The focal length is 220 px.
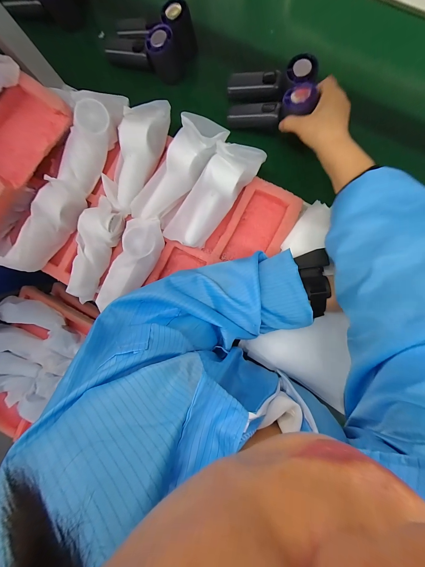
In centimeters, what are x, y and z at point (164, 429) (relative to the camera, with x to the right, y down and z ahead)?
(-3.3, 10.2, 15.0)

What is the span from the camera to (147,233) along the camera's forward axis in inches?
13.37

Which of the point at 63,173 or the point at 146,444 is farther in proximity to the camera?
the point at 63,173

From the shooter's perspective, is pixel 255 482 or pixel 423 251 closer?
pixel 255 482

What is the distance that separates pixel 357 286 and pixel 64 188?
45.5 cm

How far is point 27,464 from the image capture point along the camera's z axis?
0.13 m

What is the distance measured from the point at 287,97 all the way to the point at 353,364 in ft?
1.33

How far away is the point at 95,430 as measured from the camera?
141 mm

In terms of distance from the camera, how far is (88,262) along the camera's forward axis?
0.35 meters

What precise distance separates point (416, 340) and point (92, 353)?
1.089 feet

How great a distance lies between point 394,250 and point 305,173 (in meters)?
0.26

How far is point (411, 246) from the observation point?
0.746 ft

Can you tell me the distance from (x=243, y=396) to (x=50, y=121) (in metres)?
0.49

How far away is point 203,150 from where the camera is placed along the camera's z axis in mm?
330

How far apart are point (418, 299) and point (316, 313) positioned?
0.13m

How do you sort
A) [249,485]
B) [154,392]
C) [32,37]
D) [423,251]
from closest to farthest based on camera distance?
1. [249,485]
2. [154,392]
3. [423,251]
4. [32,37]

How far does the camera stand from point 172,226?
360 mm

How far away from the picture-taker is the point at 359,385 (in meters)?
0.27

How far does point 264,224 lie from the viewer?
15.36 inches

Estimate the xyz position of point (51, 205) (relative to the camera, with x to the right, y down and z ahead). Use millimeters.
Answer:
(-266, -129, 354)

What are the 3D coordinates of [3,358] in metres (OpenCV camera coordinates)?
(-0.537, 0.191, 0.552)

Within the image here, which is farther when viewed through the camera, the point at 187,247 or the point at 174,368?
the point at 187,247

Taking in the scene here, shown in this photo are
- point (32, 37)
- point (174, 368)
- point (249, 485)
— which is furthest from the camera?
point (32, 37)
